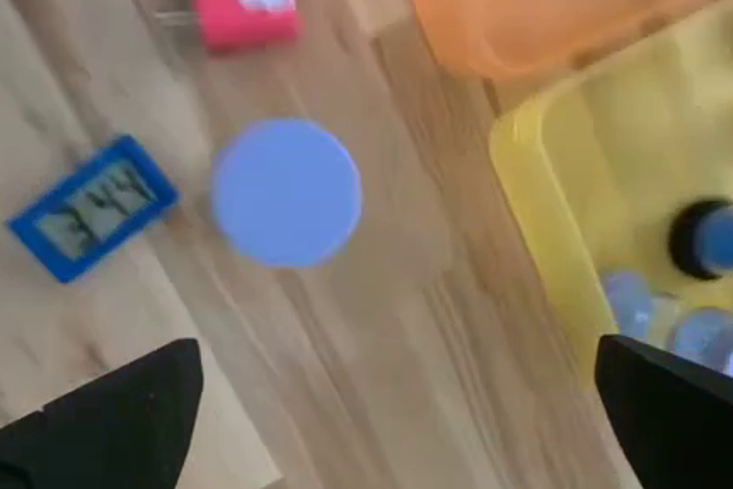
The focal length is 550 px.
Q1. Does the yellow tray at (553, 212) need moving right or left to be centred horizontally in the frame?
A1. left

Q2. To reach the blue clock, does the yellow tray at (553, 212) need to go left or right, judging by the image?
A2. left

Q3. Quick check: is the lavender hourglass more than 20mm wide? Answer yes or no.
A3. yes

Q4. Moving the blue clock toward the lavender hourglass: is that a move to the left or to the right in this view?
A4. right

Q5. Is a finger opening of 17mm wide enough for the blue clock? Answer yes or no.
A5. no

